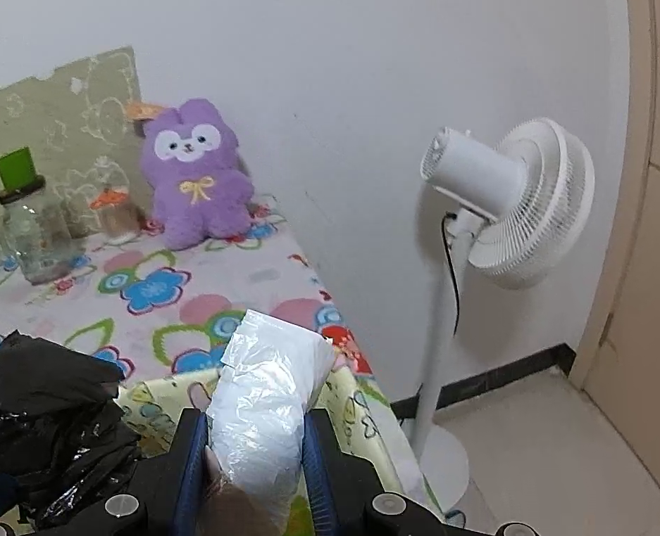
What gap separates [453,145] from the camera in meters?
0.595

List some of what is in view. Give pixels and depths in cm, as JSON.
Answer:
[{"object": "white plastic bag roll", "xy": [268, 409], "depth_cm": 11.0}, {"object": "white standing fan", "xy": [503, 212], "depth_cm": 63.4}]

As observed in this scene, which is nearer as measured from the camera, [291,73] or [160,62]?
[160,62]

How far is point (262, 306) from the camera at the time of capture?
1.374ft

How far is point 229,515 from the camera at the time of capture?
0.100 meters

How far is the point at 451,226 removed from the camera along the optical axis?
66.7cm

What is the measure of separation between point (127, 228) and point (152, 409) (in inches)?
17.86

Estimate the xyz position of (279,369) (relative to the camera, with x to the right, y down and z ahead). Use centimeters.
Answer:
(-1.4, 2.8, 11.6)

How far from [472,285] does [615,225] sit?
453 millimetres

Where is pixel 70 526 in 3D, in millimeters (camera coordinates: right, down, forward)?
(-46, 47, 58)

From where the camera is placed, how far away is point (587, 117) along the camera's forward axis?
0.834 metres

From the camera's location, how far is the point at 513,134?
0.675 meters

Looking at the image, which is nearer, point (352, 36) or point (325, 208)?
point (352, 36)

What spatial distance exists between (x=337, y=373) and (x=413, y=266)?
692mm

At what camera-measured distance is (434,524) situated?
7.0cm

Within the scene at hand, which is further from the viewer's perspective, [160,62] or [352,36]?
[352,36]

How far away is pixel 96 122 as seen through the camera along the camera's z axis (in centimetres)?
56.0

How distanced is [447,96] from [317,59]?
24.8 cm
